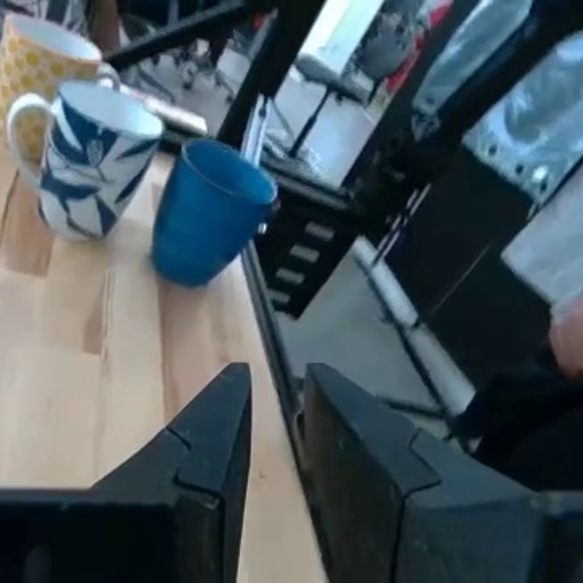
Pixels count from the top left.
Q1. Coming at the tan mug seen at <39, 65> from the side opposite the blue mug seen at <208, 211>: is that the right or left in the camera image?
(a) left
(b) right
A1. a

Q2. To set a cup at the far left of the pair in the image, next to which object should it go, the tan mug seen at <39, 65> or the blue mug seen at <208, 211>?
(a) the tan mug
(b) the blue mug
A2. a

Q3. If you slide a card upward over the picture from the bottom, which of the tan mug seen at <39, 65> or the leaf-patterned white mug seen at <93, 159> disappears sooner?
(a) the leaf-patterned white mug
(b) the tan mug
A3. a

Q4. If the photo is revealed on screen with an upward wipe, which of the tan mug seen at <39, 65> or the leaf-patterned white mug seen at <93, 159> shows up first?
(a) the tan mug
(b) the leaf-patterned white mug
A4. b

